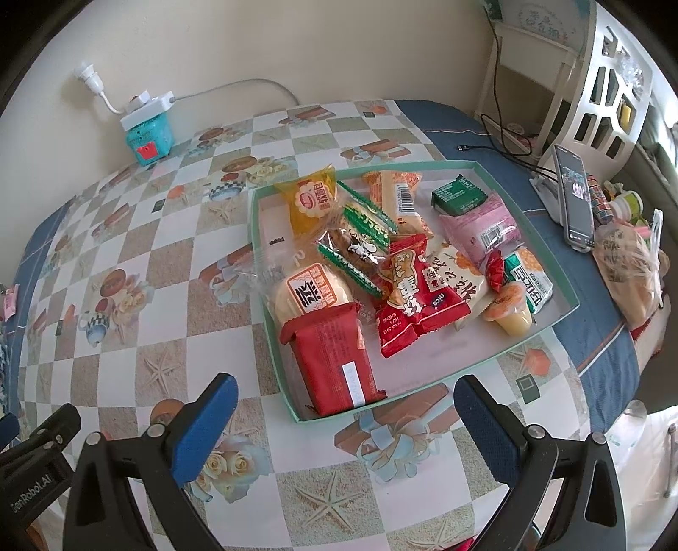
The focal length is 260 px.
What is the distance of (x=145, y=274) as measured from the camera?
238 millimetres

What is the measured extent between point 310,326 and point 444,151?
1.208 ft

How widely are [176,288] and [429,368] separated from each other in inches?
9.88

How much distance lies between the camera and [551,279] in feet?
0.733

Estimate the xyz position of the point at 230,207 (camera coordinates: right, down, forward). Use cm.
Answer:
(-13.6, -11.0, 28.0)

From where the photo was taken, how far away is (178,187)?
0.308m

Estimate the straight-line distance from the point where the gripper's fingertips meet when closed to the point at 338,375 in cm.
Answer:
2.7

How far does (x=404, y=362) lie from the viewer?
19.6cm

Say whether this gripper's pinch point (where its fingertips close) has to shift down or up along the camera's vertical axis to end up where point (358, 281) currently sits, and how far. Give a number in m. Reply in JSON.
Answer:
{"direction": "up", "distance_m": 0.049}

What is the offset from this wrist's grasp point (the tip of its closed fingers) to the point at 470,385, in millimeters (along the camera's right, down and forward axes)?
(48, -3, -41)

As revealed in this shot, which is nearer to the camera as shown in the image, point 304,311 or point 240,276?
point 304,311

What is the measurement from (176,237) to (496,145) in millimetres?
564

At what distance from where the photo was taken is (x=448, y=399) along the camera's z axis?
0.590 ft

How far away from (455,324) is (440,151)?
11.76 inches

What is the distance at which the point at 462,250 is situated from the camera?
0.227 meters

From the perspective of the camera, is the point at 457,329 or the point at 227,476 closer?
the point at 227,476

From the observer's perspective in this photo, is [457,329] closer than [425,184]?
Yes

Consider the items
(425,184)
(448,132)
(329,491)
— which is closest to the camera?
(329,491)

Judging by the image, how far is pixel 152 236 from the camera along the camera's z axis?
26.5 centimetres

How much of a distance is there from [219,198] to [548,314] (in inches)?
16.09

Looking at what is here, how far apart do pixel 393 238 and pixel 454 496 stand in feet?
0.687

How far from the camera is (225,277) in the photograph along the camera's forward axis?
0.234 meters

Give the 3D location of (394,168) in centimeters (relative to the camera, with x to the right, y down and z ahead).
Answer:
(6.0, -15.5, 27.8)

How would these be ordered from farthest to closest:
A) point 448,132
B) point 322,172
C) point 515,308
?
point 448,132 > point 322,172 > point 515,308

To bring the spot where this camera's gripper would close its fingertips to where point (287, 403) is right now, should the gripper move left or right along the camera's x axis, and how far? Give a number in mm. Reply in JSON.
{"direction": "left", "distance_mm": 37}

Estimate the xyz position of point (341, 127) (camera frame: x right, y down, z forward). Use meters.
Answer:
(-0.003, -0.291, 0.374)

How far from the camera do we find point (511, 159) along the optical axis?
354 mm
